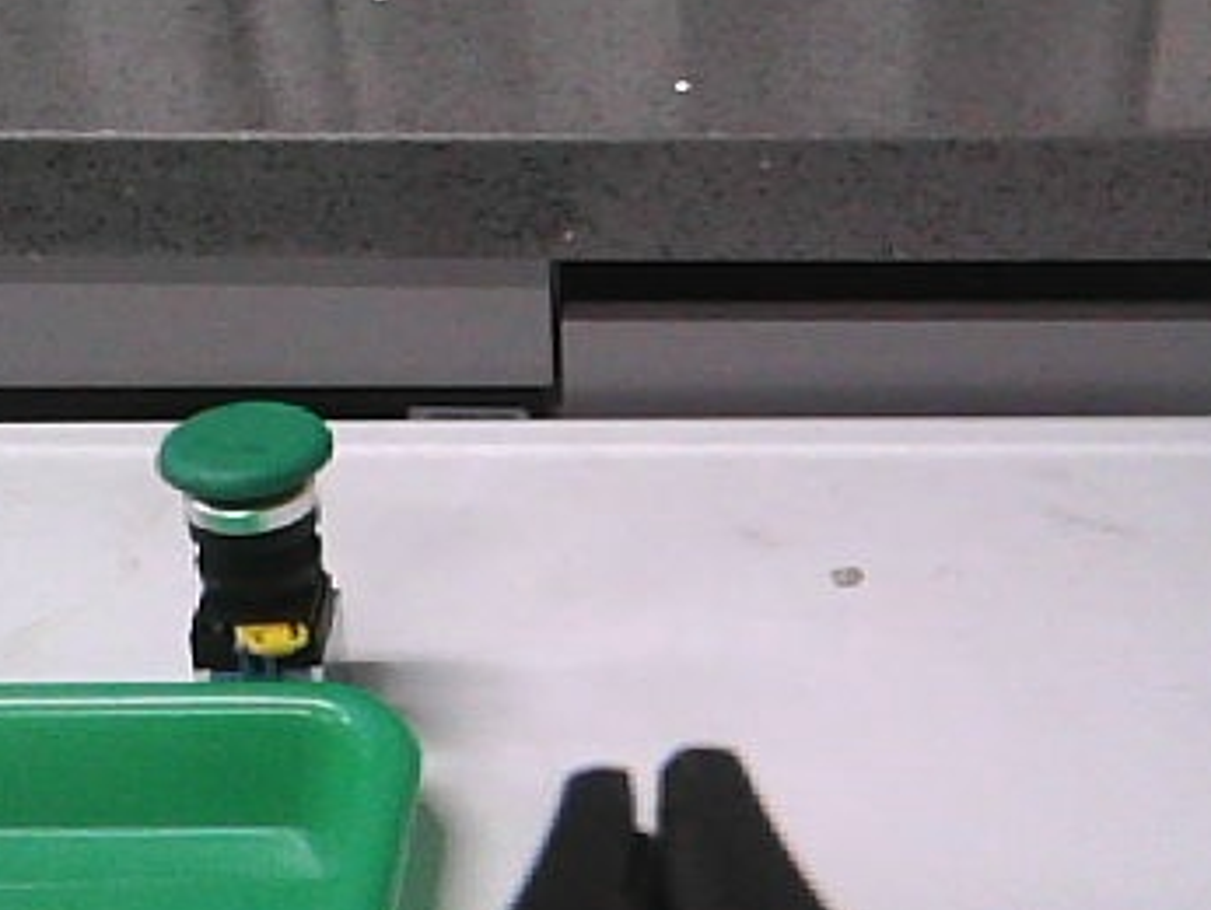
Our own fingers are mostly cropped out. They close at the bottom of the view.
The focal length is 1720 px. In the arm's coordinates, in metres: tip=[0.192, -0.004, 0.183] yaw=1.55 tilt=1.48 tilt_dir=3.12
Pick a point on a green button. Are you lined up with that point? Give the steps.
Green button: pixel (253, 449)
Spot straight below the gripper: below the picture
Error right in the picture ~ -0.092 m
Error up in the picture ~ 0.251 m
Picture right, in the arm's axes = (cos(yaw), sin(yaw)) = (cos(1.55), sin(1.55)) = (0.021, 1.000)
Picture up, in the arm's axes = (-sin(yaw), cos(yaw)) = (-1.000, 0.021)
Move = error right * picture right + error up * picture up = -0.092 * (0.021, 1.000) + 0.251 * (-1.000, 0.021) = (-0.253, -0.087) m
New position = tip + move = (0.192, -0.004) + (-0.253, -0.087) = (-0.061, -0.091) m
Distance to move = sqrt((-0.253)**2 + (-0.087)**2) = 0.268 m
Lined up (within 0.02 m)? 0.268 >= 0.02, so no
